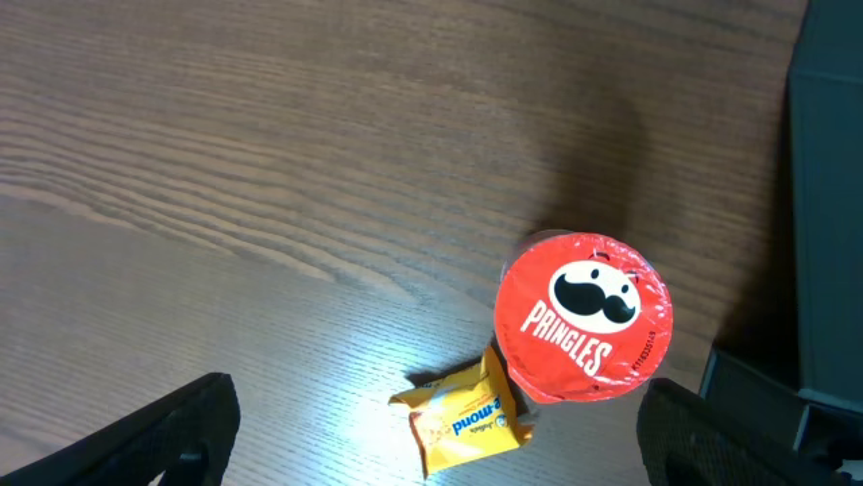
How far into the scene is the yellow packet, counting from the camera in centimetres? 26.2 centimetres
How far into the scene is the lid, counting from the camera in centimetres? 18.1 centimetres
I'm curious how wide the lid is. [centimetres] 7.0 centimetres
